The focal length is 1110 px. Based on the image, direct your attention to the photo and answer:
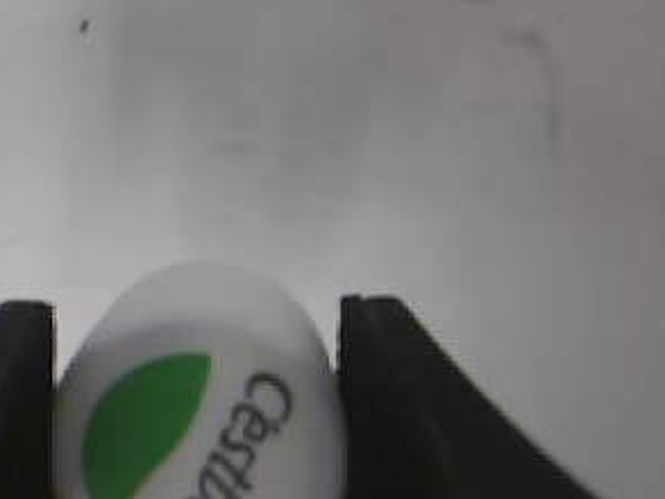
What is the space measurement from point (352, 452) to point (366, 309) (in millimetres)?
14

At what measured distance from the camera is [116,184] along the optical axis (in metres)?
0.154

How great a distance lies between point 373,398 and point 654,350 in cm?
7.6

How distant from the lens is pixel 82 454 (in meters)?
0.106

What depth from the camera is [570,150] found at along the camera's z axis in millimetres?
155

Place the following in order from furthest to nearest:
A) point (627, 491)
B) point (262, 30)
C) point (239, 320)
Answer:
point (627, 491) > point (262, 30) > point (239, 320)

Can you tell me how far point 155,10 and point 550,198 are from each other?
6.0 centimetres

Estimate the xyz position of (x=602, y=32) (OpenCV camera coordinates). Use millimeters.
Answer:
(35, -29, 149)

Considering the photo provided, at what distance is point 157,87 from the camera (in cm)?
14.9

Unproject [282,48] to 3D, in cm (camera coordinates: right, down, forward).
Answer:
(-0.7, -2.7, 14.8)

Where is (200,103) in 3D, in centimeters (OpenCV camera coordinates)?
(-1.8, -2.0, 15.0)

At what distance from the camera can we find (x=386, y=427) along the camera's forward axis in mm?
97

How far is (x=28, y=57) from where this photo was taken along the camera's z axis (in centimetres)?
14.7

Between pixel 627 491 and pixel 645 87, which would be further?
pixel 627 491

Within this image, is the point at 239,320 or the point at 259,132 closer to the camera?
the point at 239,320

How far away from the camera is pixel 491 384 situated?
0.545ft

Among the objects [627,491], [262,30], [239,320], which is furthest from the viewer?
[627,491]

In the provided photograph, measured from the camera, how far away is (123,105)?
15.0 cm

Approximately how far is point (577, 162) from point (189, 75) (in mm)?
54

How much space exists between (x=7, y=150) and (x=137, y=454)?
0.207ft

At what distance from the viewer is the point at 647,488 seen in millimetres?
173

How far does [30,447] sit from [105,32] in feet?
0.217
